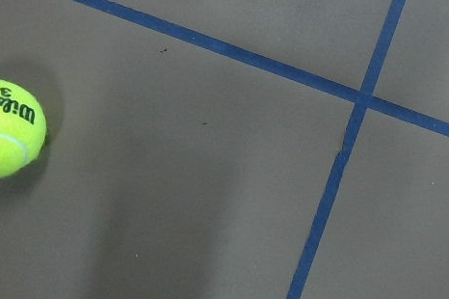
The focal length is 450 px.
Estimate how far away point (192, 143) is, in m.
0.345
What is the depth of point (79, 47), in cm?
34.7
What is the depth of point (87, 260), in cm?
33.9
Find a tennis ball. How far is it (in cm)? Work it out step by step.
Position in the image: (4, 117)
Endpoints: (5, 81), (5, 176)
Size in pixels = 176 − 81 = 95 px
Actual size ≈ 6.4 cm
Depth = focal length × actual size / size in pixels = 450 × 6.4 / 95 = 30.3 cm
